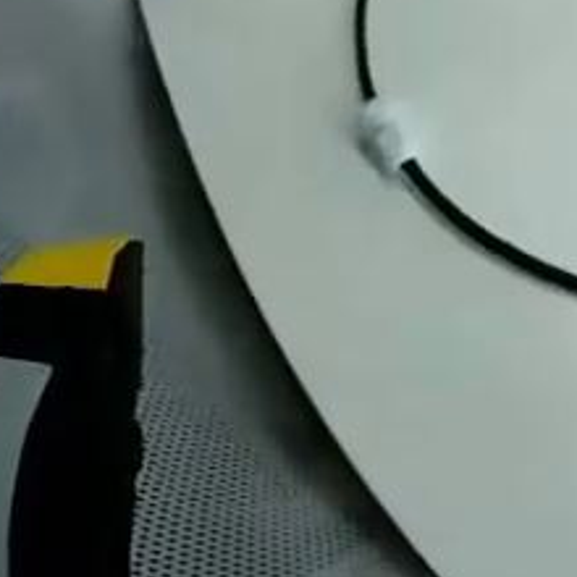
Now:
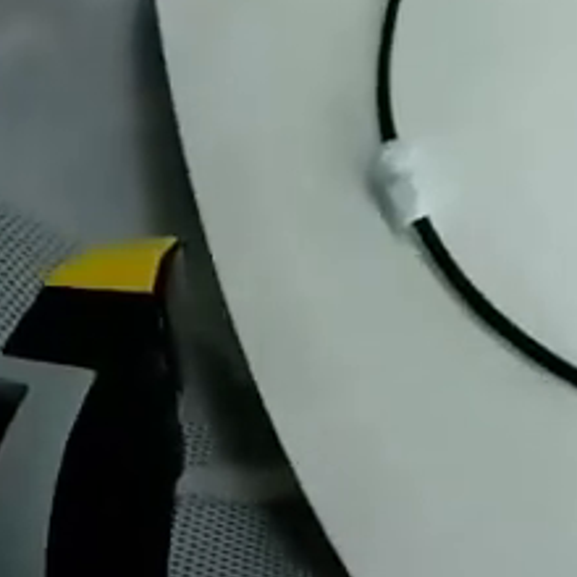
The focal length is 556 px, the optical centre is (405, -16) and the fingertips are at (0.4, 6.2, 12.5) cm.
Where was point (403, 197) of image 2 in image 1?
[390, 144]
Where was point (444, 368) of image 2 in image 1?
[445, 289]
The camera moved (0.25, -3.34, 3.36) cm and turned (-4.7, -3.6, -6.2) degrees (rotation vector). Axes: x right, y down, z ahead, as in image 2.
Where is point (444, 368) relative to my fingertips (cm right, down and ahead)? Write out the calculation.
Match in image 1: (445, 289)
Lens distortion: too large to triangulate
Depth: about 16.1 cm
Right of the camera: about 1.4 cm
Down from the camera: about 13.5 cm
Offset = (right, down, depth) - fingertips = (1.4, 13.5, 16.1) - (0.4, 6.2, 12.5) = (1.0, 7.3, 3.6) cm
Between the fingers? no
